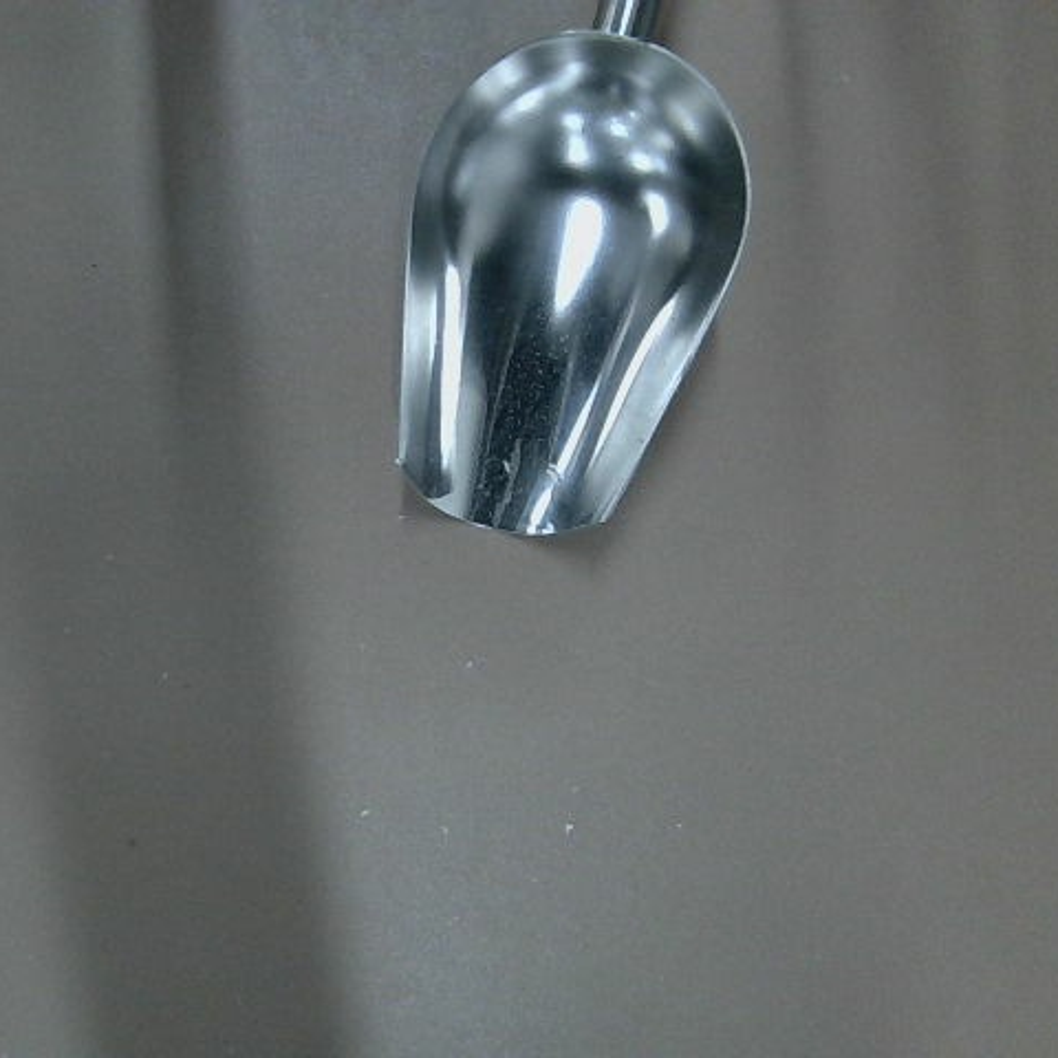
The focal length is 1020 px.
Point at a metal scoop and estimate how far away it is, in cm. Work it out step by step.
Pixel: (585, 177)
Edges: (413, 224), (718, 301)
Size in the image = sqrt((718 - 413)^2 + (301 - 224)^2) = 315 px
Real size ≈ 9.5 cm
Depth = focal length * real size / size in the image = 1020 * 9.5 / 315 = 30.8 cm
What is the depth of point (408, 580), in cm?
33.7
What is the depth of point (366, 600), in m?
0.337
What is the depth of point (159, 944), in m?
0.342
